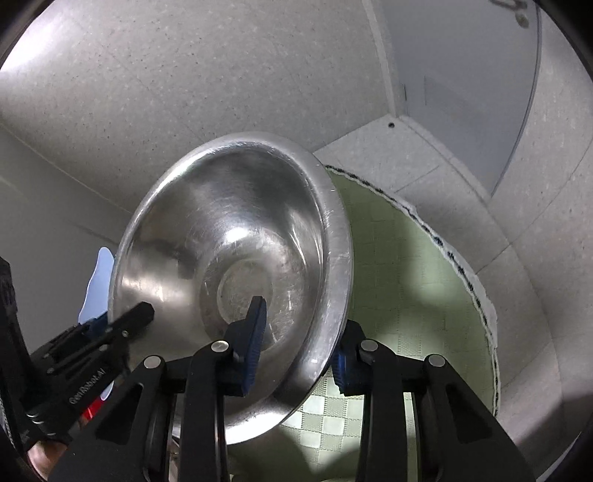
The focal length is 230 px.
Please tell me the depth of point (211, 295) as seen from the camera.
Estimated at 18.0 centimetres.
What's the camera's distance to point (344, 81)?
I'd say 110.3 centimetres.
ok so point (153, 129) and point (158, 297), which one is further away from the camera in this shot
Farther: point (153, 129)
Does point (178, 294) fall at a range of less than 39 centimetres from the camera?
Yep.
For this image, is the camera closer to point (242, 245) or not, when compared with point (196, 87)?
Yep.
How long would a straight line from point (344, 81) to point (158, 297) be?
Estimated: 144.1 centimetres.
Measure the straight-line distance from point (153, 129) to point (196, 87).
Just about 35.1 centimetres.
